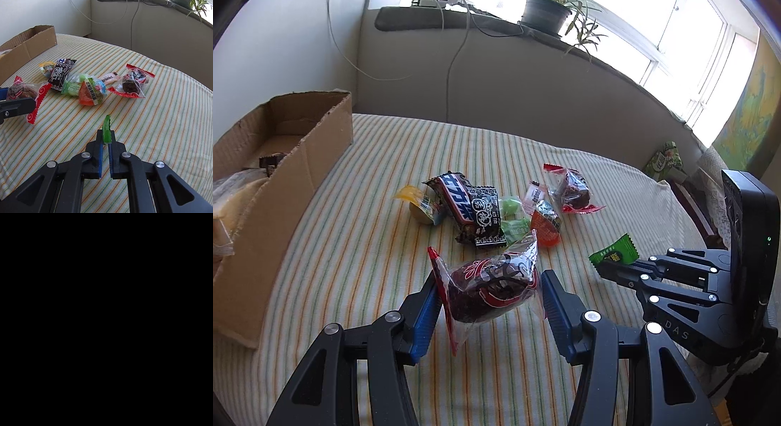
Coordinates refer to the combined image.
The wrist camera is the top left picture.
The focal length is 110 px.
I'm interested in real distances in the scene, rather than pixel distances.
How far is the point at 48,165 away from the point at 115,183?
0.258ft

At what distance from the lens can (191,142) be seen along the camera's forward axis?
0.410 ft

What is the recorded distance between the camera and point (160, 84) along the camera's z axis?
0.622 feet

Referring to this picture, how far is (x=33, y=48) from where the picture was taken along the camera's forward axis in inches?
8.38

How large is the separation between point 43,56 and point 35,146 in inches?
9.35

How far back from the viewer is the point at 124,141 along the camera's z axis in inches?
5.19

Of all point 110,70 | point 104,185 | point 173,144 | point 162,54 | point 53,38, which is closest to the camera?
point 104,185

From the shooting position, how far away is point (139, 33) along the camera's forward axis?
18.59 inches

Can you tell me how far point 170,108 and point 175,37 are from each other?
0.463m

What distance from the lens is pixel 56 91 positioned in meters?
0.171

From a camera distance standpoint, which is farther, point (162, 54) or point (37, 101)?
point (162, 54)

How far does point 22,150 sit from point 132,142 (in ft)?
0.500

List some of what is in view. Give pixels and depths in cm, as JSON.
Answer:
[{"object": "small green candy packet", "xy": [106, 130], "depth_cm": 10.5}]

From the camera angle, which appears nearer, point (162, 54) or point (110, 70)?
point (110, 70)

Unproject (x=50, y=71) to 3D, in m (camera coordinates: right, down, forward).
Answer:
(-0.107, -0.067, 0.182)

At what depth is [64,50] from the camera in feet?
0.824

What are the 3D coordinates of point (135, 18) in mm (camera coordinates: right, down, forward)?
(153, -451, 419)

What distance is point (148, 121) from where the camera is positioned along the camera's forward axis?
0.147 metres
